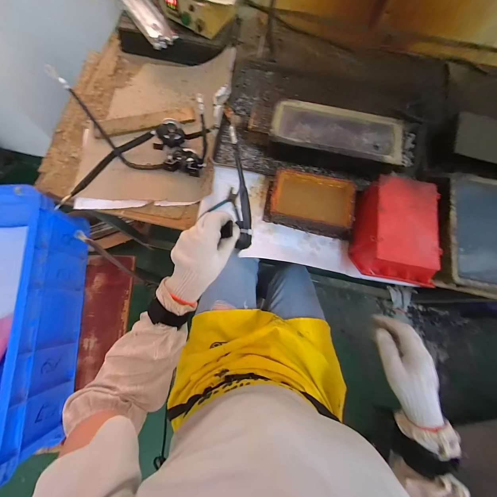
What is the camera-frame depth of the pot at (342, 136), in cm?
62.4
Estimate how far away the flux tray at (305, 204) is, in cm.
59.1
